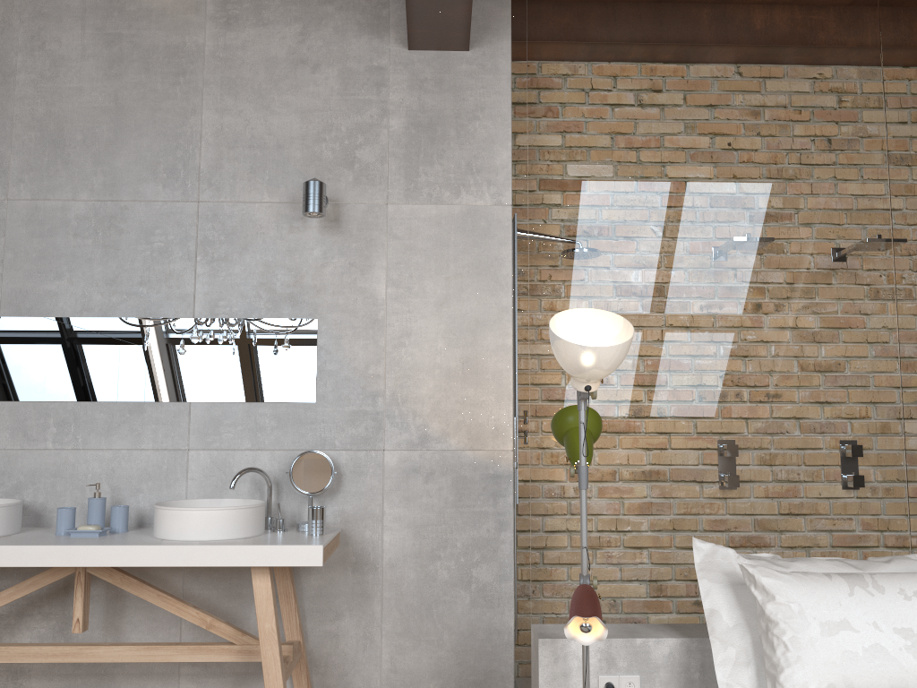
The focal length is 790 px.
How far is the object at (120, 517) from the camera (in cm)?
331.5
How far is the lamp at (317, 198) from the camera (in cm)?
355.7
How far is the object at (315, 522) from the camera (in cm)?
324.1
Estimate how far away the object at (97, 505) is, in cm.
332.9
